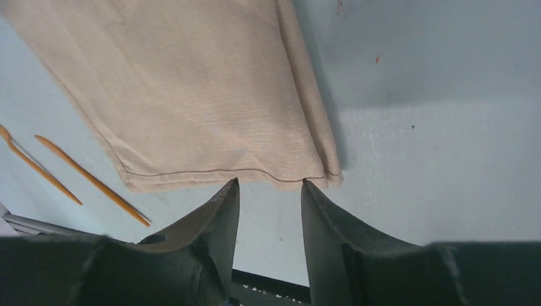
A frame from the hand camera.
From where the camera is, is the point at <383, 280> the more distant one compared to the point at <400, 188>? -> no
Is it the case that the point at <409, 157> lies farther from the camera than the point at <500, 55>? -> yes
Depth estimate for the point at <105, 169>, please. Give it in centimeters. -> 32.8 centimeters
Estimate the true distance between the point at <500, 55> and the point at <409, 157>. Give it in centimeters. -> 6.6 centimeters
i need the depth for the point at <41, 128>
Give it in centimeters. -> 33.7 centimeters
Give me the depth of the point at <194, 97>. Give it in centimeters. -> 20.3 centimeters
